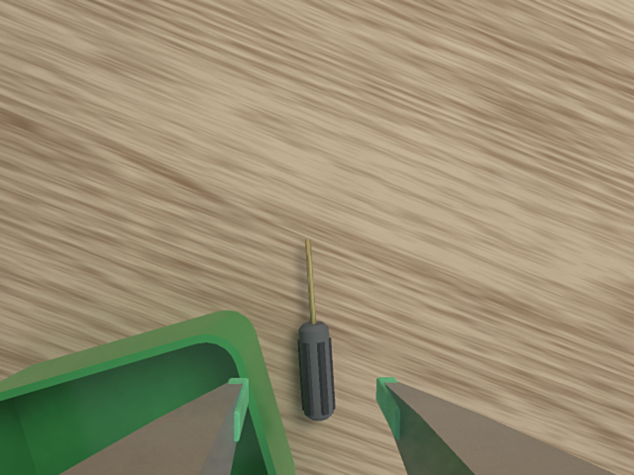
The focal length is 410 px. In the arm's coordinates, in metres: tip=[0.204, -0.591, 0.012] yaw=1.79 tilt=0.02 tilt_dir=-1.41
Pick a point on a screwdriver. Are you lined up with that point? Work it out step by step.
Screwdriver: at (315, 358)
Spot straight below the gripper: (307, 332)
Error right in the image: about 0.006 m
Error up in the image: about -0.017 m
Image right, in the arm's axes = (cos(yaw), sin(yaw)) = (cos(1.79), sin(1.79)) = (-0.217, 0.976)
Image up, in the arm's axes = (-sin(yaw), cos(yaw)) = (-0.976, -0.217)
Move = error right * image right + error up * image up = 0.006 * (-0.217, 0.976) + (-0.017) * (-0.976, -0.217) = (0.015, 0.010) m
Goal = tip + move = (0.204, -0.591) + (0.015, 0.010) = (0.219, -0.581) m
Distance to move = sqrt(0.015^2 + 0.010^2) = 0.018 m
Lined up (within 0.02 m)? 0.018 < 0.02, so yes
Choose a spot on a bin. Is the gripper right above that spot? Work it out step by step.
Bin: at (139, 396)
Spot straight below the gripper: (307, 332)
Error right in the image: about -0.107 m
Error up in the image: about -0.046 m
Image right, in the arm's axes = (cos(yaw), sin(yaw)) = (cos(1.79), sin(1.79)) = (-0.217, 0.976)
Image up, in the arm's axes = (-sin(yaw), cos(yaw)) = (-0.976, -0.217)
Move = error right * image right + error up * image up = -0.107 * (-0.217, 0.976) + (-0.046) * (-0.976, -0.217) = (0.068, -0.094) m
Goal = tip + move = (0.204, -0.591) + (0.068, -0.094) = (0.272, -0.685) m
Distance to move = sqrt(0.068^2 + (-0.094)^2) = 0.116 m
Lined up (within 0.02 m)? 0.116 >= 0.02, so no
